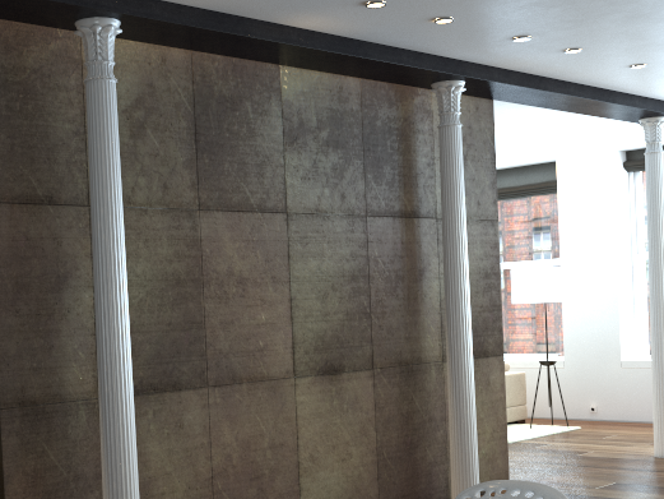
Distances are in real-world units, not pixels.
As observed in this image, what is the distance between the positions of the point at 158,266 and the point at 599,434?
6879 millimetres

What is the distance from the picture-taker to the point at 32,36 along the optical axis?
5633mm

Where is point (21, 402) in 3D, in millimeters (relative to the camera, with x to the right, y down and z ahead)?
(-1526, 748, 5407)

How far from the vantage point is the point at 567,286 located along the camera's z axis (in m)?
12.1

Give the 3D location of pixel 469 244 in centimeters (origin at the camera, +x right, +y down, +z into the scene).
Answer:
(99, -3, 836)

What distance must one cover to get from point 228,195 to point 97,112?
1203mm

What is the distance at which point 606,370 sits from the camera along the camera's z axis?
12890 millimetres

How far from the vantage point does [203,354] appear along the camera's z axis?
634 cm

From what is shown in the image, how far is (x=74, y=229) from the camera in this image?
574cm

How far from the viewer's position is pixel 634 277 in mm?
13055

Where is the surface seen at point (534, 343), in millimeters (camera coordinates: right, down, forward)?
(2426, 1146, 13876)

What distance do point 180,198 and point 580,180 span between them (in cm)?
776

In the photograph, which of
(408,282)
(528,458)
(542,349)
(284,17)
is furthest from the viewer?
(542,349)

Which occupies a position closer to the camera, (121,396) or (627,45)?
(121,396)

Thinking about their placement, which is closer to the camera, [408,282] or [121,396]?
[121,396]

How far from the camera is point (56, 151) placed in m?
5.69

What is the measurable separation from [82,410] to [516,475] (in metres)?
4.56

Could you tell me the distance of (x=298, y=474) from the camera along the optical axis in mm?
6857

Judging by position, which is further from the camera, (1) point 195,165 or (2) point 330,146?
(2) point 330,146

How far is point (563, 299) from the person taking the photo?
12.1 metres

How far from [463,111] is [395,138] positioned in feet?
2.75

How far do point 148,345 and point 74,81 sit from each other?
144 centimetres

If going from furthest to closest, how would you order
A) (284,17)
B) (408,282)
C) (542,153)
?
(542,153) → (408,282) → (284,17)
